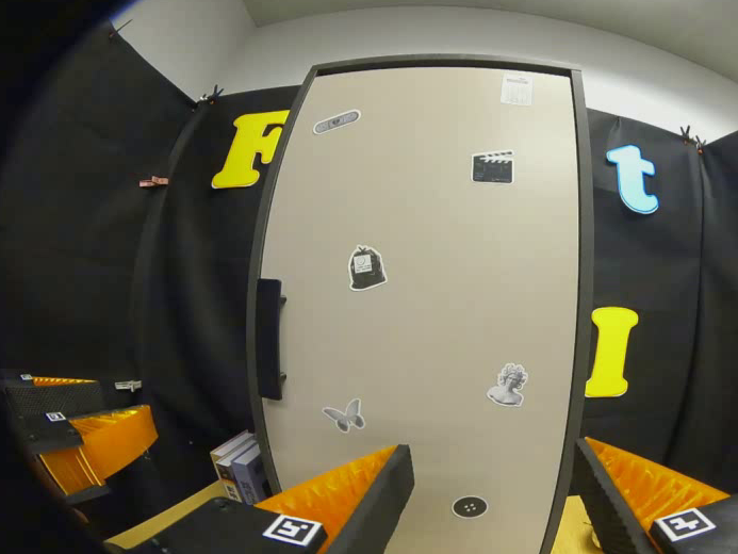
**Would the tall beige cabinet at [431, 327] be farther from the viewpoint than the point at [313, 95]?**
Nope

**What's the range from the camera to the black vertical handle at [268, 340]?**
It's roughly 31.3 cm from the lens.

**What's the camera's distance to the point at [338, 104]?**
It's about 32.7 cm away.

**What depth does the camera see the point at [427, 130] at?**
The camera is 28.8 cm from the point at [427, 130].

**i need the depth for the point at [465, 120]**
Looks like 27.5 cm.

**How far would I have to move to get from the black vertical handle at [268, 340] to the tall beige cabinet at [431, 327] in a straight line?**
It comes to 16.8 cm.

